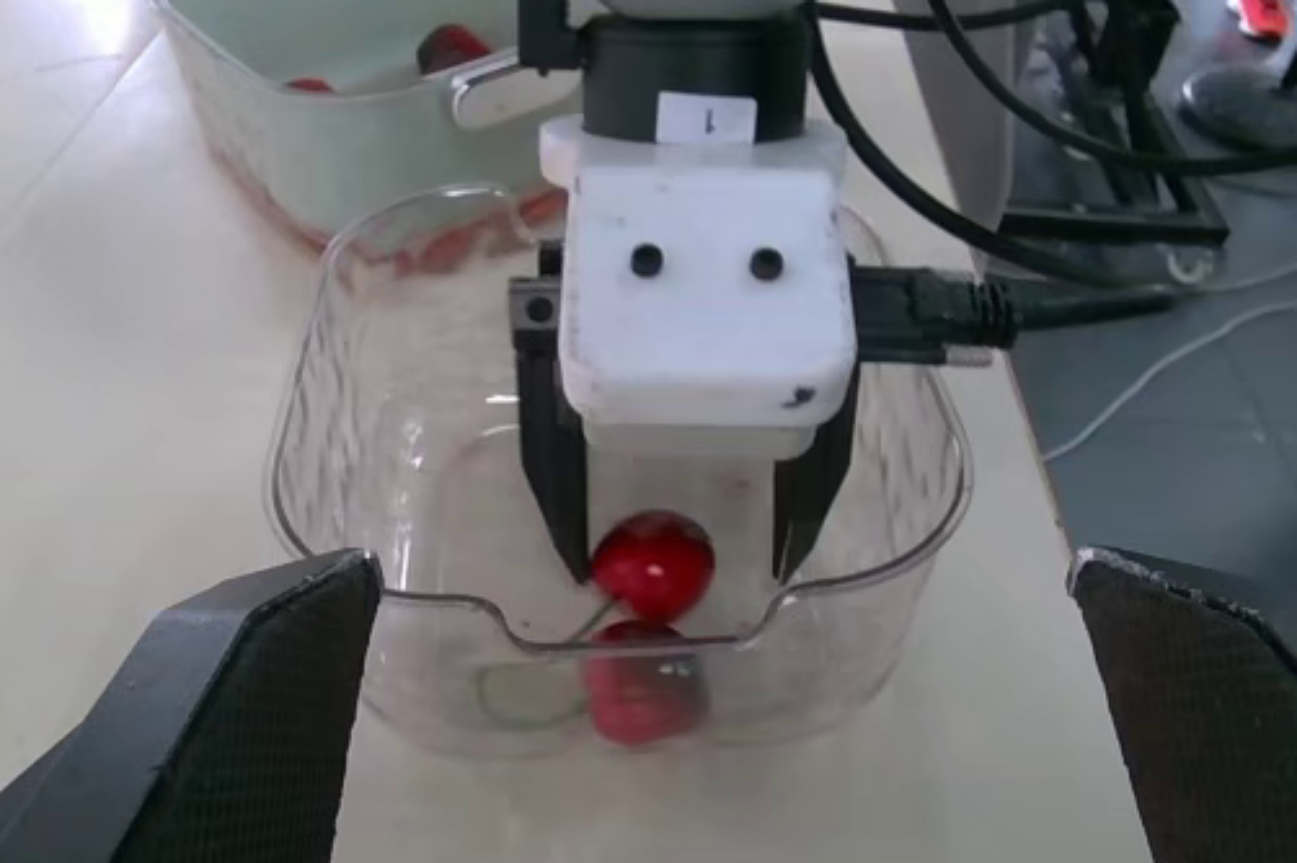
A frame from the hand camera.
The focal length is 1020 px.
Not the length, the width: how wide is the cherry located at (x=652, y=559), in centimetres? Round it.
3 centimetres
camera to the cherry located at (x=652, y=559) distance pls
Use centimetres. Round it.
26 centimetres
